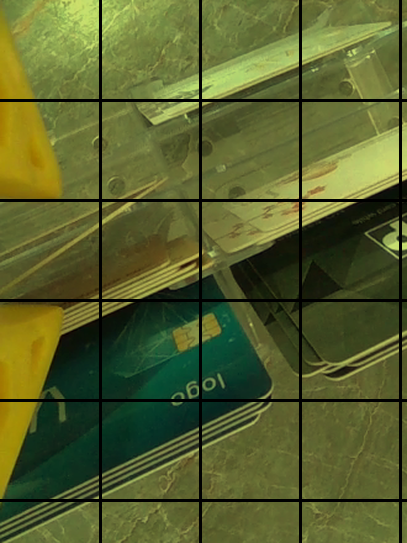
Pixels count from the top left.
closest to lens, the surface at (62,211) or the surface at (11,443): surface at (11,443)
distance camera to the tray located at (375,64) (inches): 8.3
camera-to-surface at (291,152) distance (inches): 8.2
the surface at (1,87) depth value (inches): 2.8
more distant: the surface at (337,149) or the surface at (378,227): surface at (337,149)
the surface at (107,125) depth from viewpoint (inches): 8.1
